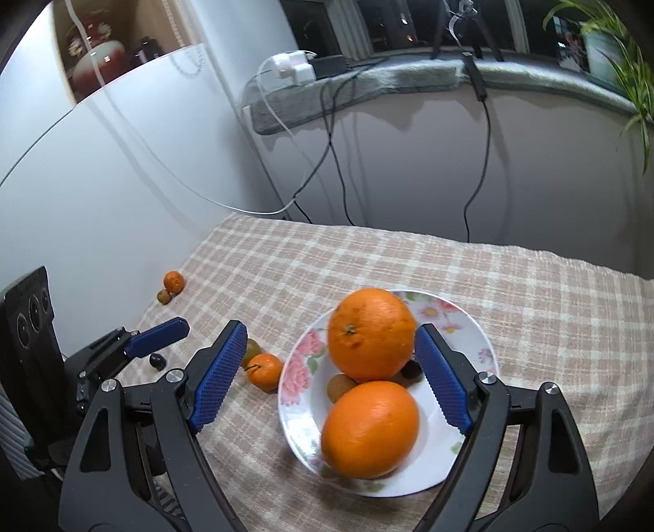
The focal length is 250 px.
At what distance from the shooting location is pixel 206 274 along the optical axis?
15.82 inches

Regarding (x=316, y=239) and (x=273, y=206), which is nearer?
(x=316, y=239)

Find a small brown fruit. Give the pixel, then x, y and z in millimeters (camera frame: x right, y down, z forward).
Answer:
(340, 387), at (10, 104, 185)

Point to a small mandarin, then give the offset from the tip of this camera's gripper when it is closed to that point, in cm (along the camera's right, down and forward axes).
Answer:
(264,370), offset (-6.2, 7.0, 8.7)

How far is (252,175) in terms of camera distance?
1.892ft

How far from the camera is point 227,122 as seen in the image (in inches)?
18.82

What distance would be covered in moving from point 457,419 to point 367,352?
10.2 centimetres

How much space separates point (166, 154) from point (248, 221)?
0.219 m

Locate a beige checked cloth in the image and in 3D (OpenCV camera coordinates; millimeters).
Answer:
(511,295), at (193, 39, 213)

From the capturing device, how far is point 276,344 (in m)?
0.268

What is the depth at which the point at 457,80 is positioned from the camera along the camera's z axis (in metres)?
0.245

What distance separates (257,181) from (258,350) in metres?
0.463

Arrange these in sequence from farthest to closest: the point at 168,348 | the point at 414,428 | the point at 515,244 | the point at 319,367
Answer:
the point at 515,244 → the point at 168,348 → the point at 319,367 → the point at 414,428

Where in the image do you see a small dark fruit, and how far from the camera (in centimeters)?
(156, 360), 27.3 centimeters

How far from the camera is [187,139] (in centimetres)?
41.1

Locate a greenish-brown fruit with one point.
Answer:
(252, 348)

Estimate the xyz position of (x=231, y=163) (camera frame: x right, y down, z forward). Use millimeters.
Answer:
(-221, -218, 519)

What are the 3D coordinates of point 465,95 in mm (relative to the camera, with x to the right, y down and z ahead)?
(194, -232, 264)

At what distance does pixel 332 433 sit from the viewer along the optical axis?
13.1cm

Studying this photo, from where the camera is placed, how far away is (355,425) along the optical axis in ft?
0.418

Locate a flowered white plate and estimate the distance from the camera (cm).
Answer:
(466, 327), 18.3 cm

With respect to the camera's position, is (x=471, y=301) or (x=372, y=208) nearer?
(x=471, y=301)

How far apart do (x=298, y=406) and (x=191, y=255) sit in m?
0.394
